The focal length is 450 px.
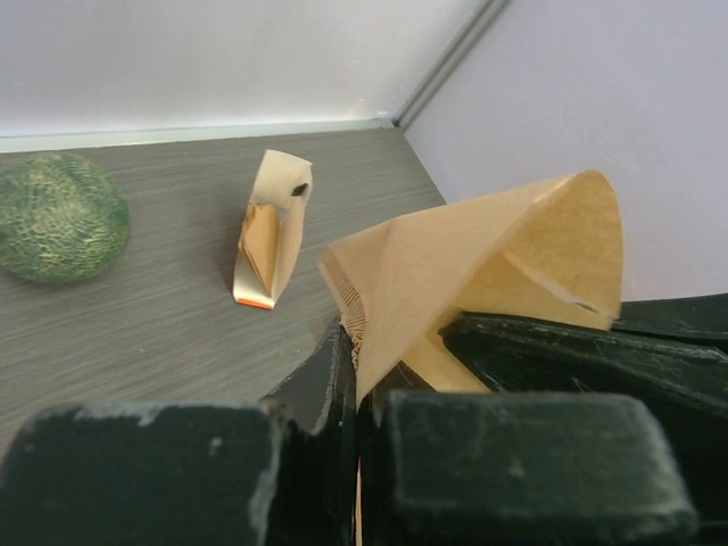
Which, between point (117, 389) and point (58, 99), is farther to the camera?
point (58, 99)

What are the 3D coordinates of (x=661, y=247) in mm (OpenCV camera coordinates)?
(426, -40, 636)

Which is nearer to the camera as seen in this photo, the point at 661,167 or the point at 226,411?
the point at 226,411

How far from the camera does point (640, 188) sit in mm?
637

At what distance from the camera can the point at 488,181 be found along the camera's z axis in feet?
2.667

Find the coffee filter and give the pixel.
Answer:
[478,256]

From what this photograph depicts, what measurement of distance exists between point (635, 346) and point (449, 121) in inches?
31.24

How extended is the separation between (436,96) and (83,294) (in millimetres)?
683

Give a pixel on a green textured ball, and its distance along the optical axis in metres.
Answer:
(57, 217), 0.373 metres

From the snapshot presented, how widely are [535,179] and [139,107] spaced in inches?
23.84

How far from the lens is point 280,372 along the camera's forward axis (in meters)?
0.525

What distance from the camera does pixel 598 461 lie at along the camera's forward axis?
1.24 inches

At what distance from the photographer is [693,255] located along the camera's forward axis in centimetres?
61.0

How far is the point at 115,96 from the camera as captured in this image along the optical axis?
1.749 feet

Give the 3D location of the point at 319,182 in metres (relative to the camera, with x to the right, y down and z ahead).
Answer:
(-0.073, -0.146, 0.705)

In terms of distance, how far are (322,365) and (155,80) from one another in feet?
1.865

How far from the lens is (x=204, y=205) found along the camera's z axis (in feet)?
1.905

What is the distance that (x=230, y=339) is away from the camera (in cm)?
51.4

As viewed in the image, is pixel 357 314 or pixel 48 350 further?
pixel 48 350
